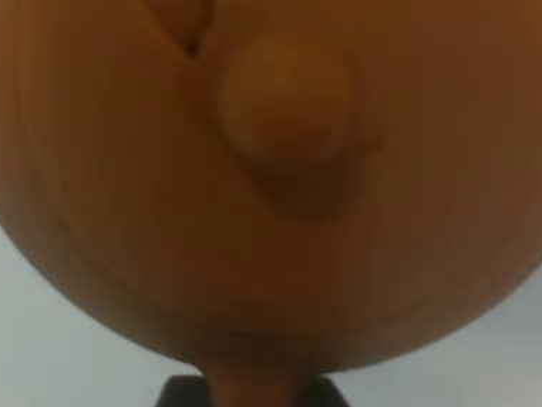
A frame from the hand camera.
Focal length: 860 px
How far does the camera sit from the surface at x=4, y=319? 28.9 centimetres
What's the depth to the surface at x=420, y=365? 23.2 centimetres
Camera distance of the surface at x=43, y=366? 29.6 centimetres
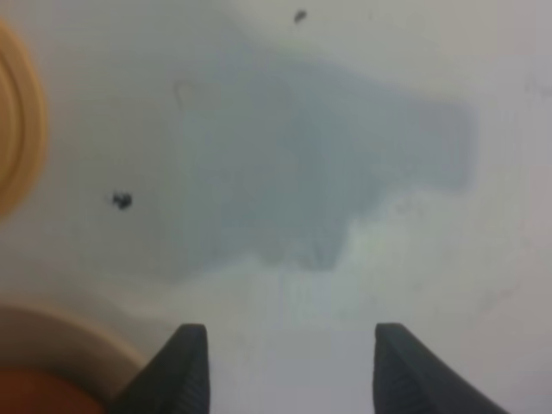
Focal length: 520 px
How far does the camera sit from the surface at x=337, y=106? 15.7 centimetres
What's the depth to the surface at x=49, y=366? 17.7 centimetres
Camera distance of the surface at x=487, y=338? 18.7 centimetres
